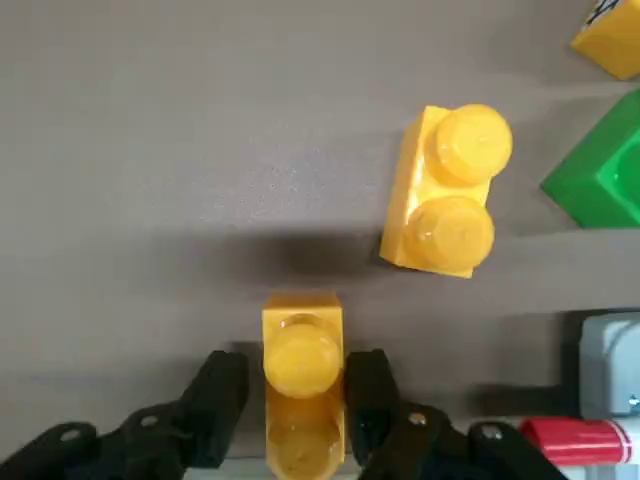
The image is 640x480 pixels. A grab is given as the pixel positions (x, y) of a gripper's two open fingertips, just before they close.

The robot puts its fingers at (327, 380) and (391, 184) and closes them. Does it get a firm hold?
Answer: No

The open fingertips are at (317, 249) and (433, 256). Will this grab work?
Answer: No

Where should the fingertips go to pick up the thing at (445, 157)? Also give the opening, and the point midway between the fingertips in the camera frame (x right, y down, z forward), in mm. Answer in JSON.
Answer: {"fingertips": [[374, 183], [498, 207]], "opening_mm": 53, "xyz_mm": [47, -20, 159]}

